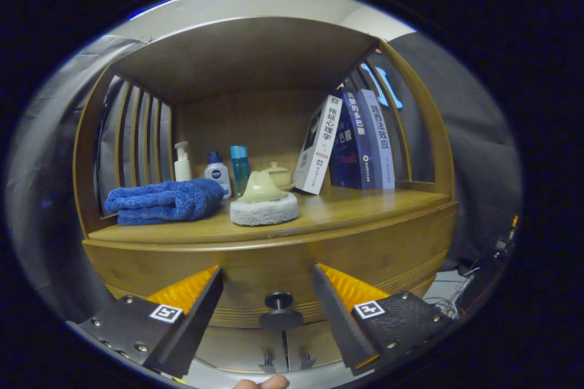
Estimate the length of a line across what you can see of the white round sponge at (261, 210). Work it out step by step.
Real size: about 6.8 cm
Edges: (230, 216), (297, 205)
Apparent size = sqrt((297 - 230)^2 + (216 - 205)^2) = 68 px
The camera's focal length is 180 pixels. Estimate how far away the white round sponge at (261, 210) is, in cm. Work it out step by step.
Depth = focal length * real size / apparent size = 180 * 6.8 / 68 = 18.0 cm
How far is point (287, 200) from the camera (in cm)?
17.4
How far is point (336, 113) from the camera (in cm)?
30.0
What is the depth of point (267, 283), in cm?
14.1
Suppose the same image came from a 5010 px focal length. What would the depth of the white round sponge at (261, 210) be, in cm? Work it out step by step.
Depth = focal length * real size / apparent size = 5010 * 6.8 / 68 = 501.0 cm
